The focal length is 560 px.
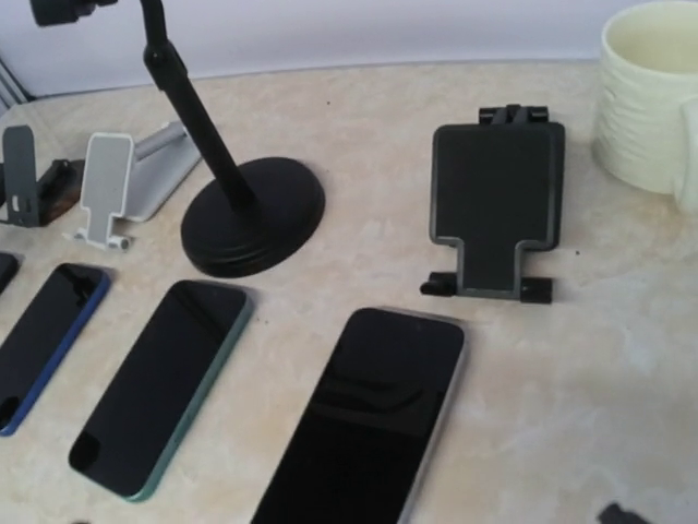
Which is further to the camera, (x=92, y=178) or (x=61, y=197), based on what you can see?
(x=61, y=197)

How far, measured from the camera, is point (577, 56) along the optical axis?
1.478 ft

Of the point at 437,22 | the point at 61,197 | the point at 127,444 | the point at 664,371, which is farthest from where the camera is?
the point at 61,197

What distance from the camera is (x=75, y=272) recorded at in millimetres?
427

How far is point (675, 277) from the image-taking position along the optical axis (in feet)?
0.92

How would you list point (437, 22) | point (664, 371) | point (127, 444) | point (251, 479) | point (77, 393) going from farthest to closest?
point (437, 22) → point (77, 393) → point (127, 444) → point (251, 479) → point (664, 371)

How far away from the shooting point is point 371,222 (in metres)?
0.38

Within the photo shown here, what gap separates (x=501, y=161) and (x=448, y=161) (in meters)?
0.03

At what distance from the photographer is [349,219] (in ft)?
1.26

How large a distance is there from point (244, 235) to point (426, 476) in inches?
8.14

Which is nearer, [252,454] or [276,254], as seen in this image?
[252,454]

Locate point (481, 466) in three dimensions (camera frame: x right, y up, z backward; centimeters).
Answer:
(6.5, -9.6, -24.9)

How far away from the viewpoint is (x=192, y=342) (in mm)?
341

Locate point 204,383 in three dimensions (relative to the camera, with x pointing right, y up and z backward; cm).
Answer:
(-8.2, -7.1, -31.9)

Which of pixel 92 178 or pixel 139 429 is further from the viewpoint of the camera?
pixel 92 178

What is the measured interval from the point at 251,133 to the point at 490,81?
8.50 inches

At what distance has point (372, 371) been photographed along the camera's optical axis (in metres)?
0.29

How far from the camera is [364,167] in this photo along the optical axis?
1.368 ft

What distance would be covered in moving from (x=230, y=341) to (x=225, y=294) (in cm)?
3.6

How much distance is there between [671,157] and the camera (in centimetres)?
28.6

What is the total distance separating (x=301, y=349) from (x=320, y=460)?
0.08 m

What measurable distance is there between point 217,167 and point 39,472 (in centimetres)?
23.4

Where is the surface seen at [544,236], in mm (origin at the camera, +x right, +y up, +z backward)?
(101, 13, -270)
